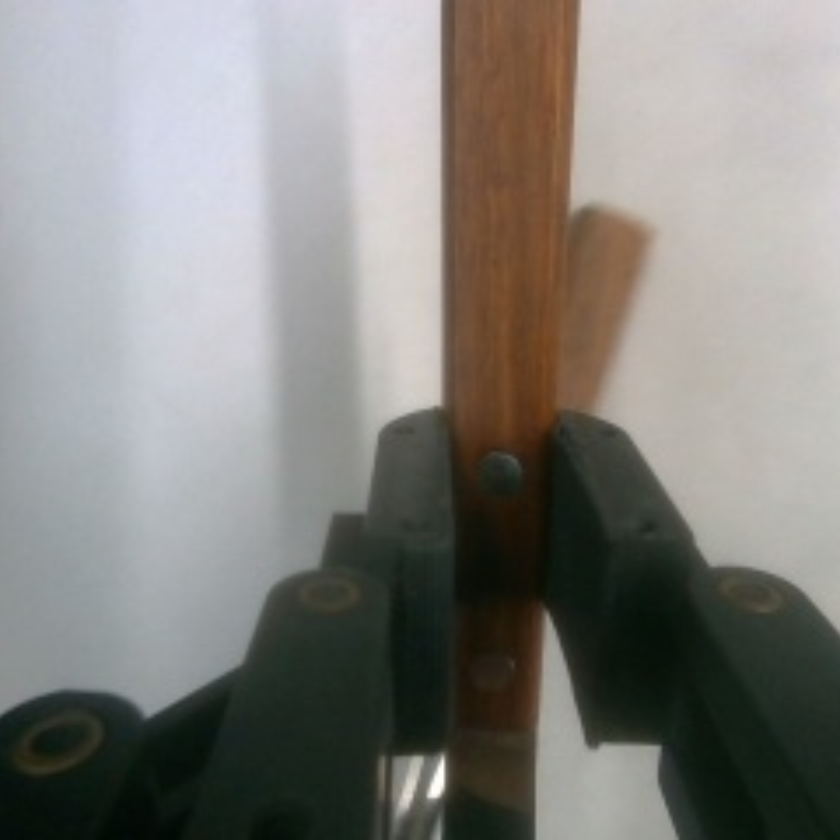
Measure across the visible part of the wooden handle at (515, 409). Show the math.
Actual size ≈ 1.1 cm
Edge pixels: (449, 409), (554, 409)
Size in the image = 554 − 449 = 105 px
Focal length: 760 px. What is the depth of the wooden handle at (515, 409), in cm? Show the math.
Distance from the camera = focal length × actual size / size in the image = 760 × 1.1 / 105 = 8.0 cm
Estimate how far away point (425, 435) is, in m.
0.091
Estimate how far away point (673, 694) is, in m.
0.071
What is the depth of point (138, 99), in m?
0.149
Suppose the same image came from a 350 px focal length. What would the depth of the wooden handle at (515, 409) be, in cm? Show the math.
Distance from the camera = focal length × actual size / size in the image = 350 × 1.1 / 105 = 3.7 cm
